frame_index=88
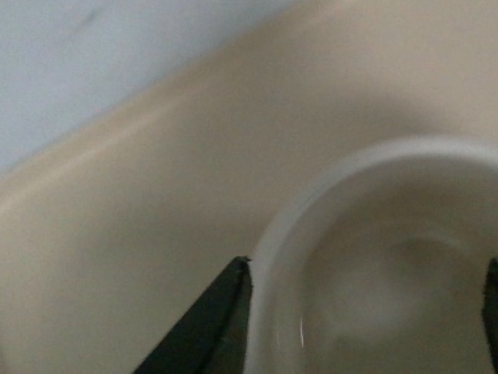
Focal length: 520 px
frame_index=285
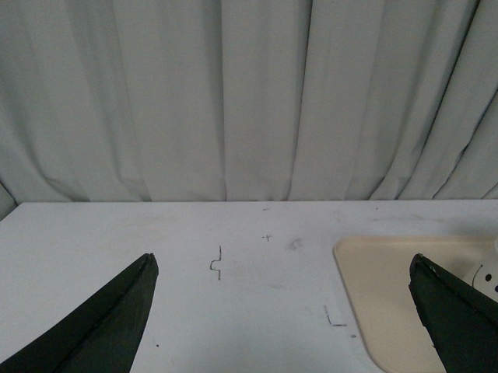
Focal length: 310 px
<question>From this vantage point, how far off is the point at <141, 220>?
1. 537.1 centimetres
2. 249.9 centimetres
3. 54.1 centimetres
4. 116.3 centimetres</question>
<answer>3</answer>
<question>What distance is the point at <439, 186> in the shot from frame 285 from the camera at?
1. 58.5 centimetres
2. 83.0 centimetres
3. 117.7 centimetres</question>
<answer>1</answer>
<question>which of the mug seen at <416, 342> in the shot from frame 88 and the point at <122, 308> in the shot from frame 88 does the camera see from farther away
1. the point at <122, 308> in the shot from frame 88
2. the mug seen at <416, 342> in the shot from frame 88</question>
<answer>1</answer>
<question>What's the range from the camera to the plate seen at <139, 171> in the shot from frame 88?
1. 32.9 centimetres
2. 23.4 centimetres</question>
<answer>2</answer>
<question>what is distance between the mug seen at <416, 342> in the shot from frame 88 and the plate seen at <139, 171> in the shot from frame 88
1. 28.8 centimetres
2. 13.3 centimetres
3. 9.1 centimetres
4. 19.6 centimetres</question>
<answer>2</answer>
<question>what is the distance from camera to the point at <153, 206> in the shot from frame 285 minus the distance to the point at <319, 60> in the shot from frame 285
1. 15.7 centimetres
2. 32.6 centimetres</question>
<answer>1</answer>
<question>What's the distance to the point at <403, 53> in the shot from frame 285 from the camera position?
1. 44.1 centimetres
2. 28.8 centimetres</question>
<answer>1</answer>
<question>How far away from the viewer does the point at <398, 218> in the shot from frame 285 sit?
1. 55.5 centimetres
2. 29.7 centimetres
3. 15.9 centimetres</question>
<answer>1</answer>
